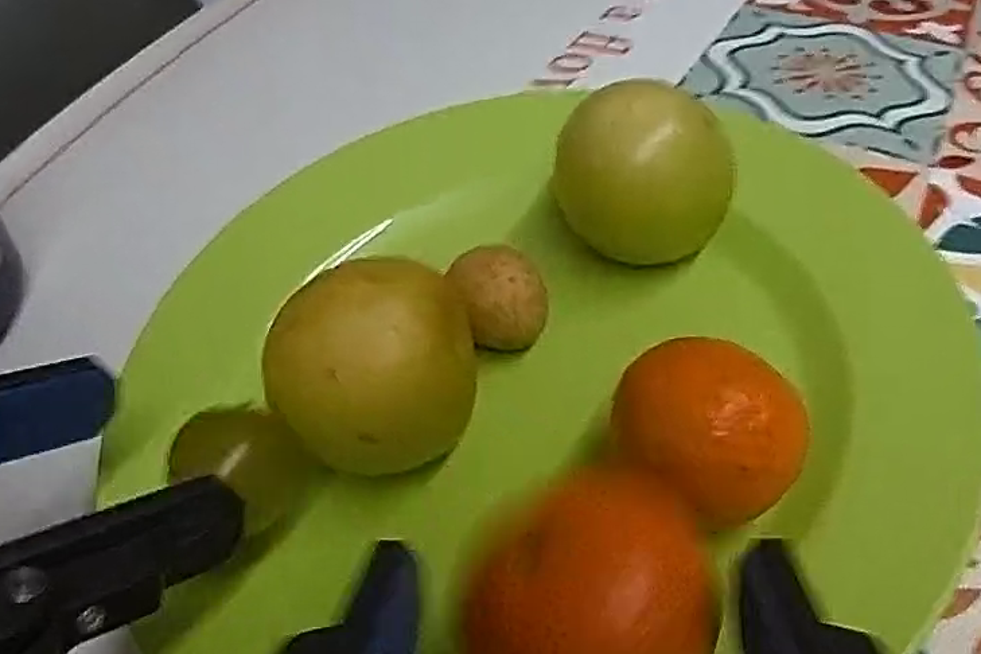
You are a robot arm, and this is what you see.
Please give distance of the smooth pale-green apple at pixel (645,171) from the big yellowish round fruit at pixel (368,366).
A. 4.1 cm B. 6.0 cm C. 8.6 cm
C
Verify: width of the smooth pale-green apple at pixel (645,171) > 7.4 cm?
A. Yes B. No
B
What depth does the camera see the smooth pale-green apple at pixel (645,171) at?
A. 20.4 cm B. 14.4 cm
A
